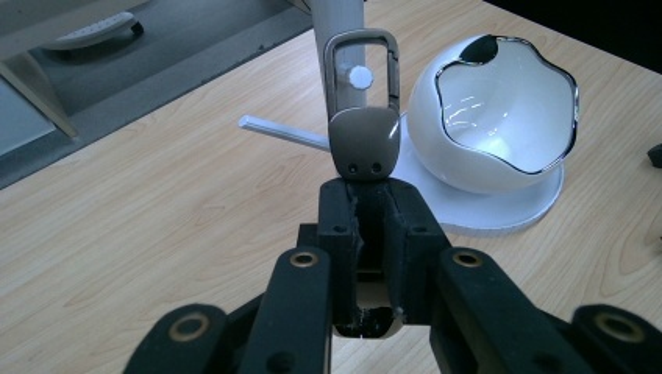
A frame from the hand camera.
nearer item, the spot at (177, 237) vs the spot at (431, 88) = the spot at (431, 88)
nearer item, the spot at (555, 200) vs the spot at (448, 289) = the spot at (448, 289)
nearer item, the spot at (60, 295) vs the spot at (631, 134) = the spot at (60, 295)
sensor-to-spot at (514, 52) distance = 28.7 centimetres
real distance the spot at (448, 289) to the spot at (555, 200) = 28.8 centimetres
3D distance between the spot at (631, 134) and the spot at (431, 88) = 25.3 centimetres
